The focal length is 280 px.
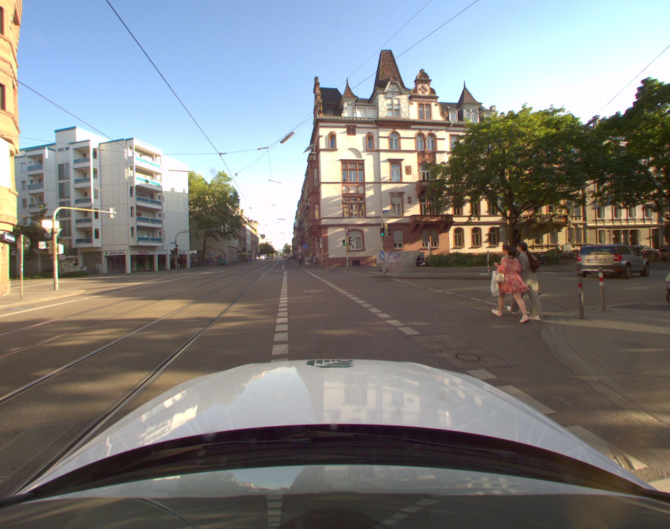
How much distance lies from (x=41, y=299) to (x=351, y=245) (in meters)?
26.4

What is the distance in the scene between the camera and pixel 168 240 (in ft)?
147

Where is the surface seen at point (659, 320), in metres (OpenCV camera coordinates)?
(6.41, 1.08, 5.91)

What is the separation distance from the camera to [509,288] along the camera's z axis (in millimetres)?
6487

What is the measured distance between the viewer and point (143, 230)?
4091cm

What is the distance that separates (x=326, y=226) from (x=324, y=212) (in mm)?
1650

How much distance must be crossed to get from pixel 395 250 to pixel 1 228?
31041 mm

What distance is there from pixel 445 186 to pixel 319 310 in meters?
23.9

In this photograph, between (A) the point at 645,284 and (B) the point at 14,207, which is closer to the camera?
(A) the point at 645,284

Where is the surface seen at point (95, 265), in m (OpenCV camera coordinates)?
(-33.72, 0.10, 38.87)

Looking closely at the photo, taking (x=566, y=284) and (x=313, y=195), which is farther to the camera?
(x=313, y=195)

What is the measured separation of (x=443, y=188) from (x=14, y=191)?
29.9 m

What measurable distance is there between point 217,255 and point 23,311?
57.5 meters

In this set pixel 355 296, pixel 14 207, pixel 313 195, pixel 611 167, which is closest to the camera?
pixel 355 296

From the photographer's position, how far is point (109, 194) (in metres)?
38.1

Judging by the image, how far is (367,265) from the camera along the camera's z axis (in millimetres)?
33337

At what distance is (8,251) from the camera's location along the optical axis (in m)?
14.3

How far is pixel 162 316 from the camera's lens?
769 cm

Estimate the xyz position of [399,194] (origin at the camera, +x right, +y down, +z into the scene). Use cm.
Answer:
(754, -826, 3368)

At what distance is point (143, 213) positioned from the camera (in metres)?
40.6

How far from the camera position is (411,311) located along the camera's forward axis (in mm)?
7393

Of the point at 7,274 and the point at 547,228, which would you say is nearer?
the point at 7,274

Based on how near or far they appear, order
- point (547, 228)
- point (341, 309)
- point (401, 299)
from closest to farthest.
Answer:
1. point (341, 309)
2. point (401, 299)
3. point (547, 228)
